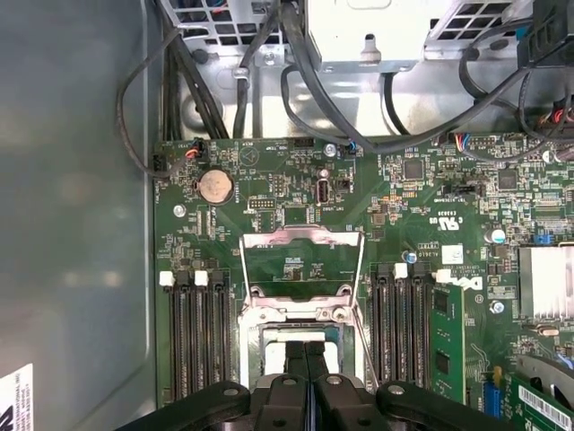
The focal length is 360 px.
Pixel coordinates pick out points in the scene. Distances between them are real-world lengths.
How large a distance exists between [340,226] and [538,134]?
0.417ft

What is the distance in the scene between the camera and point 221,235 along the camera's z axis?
0.726 ft

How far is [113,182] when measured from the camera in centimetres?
17.8

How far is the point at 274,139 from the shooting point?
0.729ft

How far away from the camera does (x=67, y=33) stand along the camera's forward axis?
14.3 centimetres

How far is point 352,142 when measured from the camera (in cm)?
19.8

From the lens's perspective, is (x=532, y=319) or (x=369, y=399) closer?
(x=369, y=399)

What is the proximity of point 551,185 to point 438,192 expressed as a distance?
0.070m

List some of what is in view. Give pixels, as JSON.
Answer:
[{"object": "cpu cover", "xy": [304, 236]}]

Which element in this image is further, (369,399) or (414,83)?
(414,83)

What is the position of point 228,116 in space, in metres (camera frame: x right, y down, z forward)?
(-0.038, -0.070, 0.241)

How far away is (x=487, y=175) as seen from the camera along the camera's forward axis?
219 millimetres

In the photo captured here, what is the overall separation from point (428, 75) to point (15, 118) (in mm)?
229

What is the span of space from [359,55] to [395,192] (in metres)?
0.101

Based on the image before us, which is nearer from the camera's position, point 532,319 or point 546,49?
point 546,49

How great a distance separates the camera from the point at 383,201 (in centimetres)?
22.0

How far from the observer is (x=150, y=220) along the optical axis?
219 millimetres

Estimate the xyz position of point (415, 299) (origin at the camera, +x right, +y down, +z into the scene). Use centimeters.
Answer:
(7.9, 4.8, 21.5)
